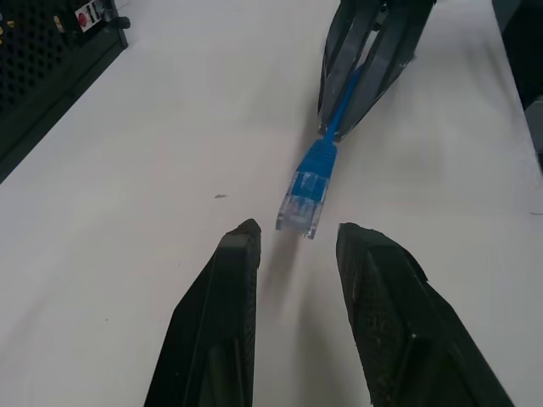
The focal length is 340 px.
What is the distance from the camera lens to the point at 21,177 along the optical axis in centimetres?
20.0

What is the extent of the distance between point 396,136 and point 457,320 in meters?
0.161

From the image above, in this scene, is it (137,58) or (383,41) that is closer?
(383,41)

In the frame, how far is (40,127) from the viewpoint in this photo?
220 millimetres

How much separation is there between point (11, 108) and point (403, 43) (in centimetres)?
21.9

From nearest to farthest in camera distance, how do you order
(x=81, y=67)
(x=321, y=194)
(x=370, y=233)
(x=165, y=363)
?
(x=165, y=363), (x=370, y=233), (x=321, y=194), (x=81, y=67)

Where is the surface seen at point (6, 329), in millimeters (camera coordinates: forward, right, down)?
(135, -109, 51)

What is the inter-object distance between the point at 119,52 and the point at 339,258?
29.0cm

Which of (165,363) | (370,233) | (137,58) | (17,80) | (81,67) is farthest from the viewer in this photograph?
(137,58)

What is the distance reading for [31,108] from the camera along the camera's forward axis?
0.696 ft

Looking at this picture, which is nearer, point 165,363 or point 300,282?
point 165,363

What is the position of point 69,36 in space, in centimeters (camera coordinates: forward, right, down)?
(23.9, -14.6, -12.4)

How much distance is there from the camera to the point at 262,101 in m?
0.235

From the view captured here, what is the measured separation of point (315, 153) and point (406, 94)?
13.8 centimetres

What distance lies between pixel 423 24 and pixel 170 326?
0.138m

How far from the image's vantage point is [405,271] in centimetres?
7.2

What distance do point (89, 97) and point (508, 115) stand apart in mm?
300

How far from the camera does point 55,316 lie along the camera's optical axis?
0.138 metres

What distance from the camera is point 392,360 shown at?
0.212 feet

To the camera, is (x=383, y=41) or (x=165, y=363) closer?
(x=165, y=363)

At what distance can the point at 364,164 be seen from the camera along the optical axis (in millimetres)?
189

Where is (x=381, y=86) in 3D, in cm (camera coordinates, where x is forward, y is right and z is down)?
(12.9, 4.3, -4.7)

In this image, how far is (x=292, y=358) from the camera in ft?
0.408
